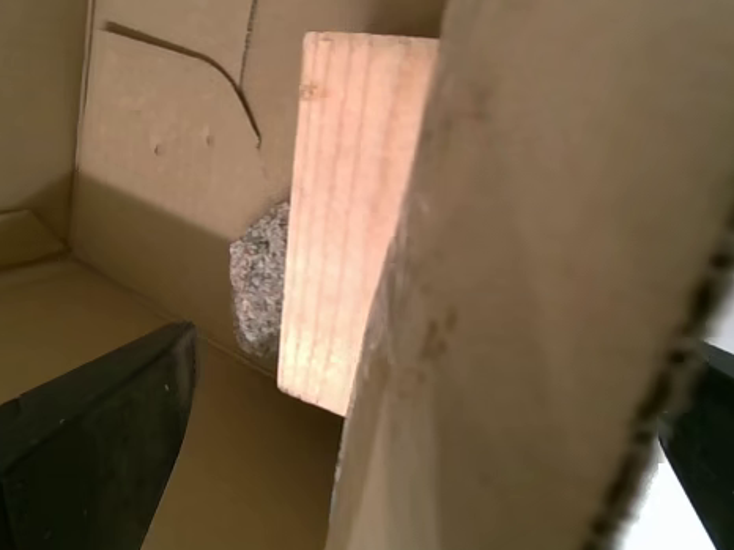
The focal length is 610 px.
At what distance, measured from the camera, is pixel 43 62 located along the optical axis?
10.78 inches

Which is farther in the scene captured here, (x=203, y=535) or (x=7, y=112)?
(x=7, y=112)

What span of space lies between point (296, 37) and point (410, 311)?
176 millimetres

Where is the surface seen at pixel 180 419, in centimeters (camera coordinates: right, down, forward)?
(-3.0, 2.3, 9.9)

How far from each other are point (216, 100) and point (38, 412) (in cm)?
20.9

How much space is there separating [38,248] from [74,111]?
0.073 metres

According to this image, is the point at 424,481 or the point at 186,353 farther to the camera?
the point at 186,353

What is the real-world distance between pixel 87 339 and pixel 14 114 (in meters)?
0.109

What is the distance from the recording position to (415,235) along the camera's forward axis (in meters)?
0.091

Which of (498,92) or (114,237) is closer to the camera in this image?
(498,92)

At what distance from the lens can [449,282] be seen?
7.2 centimetres

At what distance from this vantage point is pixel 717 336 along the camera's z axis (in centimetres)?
19.1

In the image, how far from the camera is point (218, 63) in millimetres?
252

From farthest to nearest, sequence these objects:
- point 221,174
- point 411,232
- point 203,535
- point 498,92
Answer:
point 221,174
point 203,535
point 411,232
point 498,92

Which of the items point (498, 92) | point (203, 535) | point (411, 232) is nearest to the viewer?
point (498, 92)

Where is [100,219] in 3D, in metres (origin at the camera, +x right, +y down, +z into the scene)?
(-0.137, -0.028, 0.311)

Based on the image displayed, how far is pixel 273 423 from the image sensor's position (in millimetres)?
251

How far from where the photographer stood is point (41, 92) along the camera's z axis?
27.9 centimetres

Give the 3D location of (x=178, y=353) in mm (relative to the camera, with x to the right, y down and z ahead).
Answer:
(-29, 12, 96)

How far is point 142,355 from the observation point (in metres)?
0.088

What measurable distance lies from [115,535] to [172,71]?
22.9 cm

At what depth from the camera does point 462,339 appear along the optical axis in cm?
6.7
